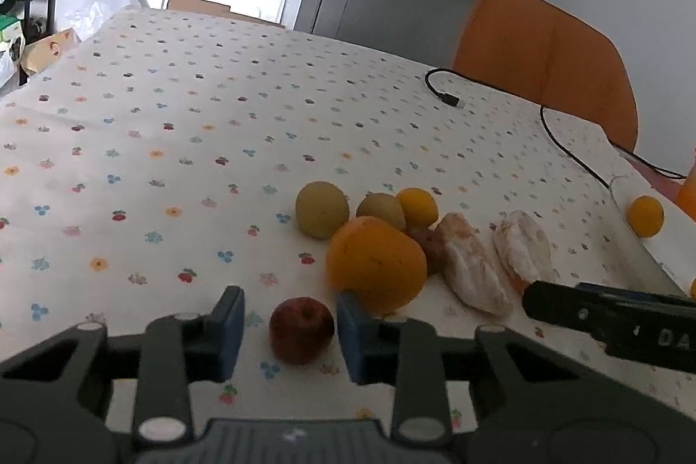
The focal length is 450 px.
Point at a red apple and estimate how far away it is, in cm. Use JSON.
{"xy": [301, 328], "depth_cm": 14.9}
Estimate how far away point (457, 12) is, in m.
1.581
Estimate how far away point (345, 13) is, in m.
1.591
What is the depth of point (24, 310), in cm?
13.9
